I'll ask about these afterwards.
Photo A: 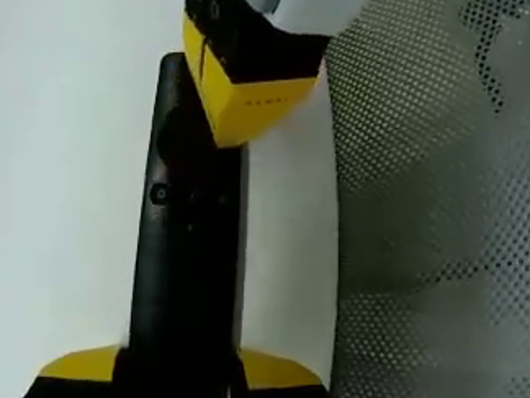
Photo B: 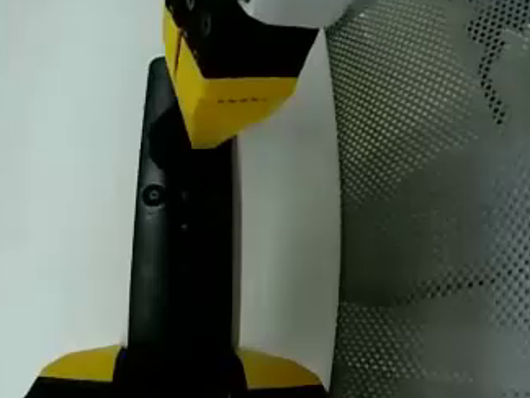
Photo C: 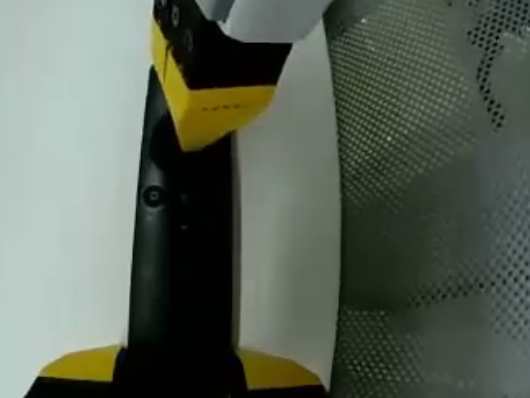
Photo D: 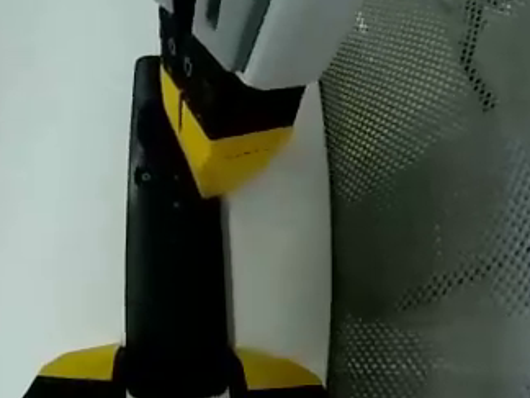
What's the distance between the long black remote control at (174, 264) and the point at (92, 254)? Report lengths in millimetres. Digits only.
36

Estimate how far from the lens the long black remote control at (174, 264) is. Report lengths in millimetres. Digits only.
132

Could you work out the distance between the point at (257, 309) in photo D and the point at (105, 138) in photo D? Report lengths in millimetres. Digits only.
105

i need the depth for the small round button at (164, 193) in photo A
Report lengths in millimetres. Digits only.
127

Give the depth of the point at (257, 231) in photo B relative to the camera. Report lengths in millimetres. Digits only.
147

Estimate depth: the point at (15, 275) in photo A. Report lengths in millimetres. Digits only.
116

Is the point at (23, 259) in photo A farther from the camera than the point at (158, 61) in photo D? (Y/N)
N

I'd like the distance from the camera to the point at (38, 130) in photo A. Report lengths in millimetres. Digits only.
132

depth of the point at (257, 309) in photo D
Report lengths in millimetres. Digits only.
139

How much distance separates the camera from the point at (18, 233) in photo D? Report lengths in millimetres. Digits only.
126

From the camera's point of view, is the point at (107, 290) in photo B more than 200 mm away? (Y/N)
N

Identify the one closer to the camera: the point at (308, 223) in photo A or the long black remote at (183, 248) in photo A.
long black remote at (183, 248) in photo A

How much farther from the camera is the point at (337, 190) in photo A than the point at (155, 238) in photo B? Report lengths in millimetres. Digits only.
35

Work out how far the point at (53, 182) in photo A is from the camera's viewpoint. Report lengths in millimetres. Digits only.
129

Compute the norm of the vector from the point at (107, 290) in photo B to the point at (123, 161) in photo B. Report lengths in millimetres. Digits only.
56

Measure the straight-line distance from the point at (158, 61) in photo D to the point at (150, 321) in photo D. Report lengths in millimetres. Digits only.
124

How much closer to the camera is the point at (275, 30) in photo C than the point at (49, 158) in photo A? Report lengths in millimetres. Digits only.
65

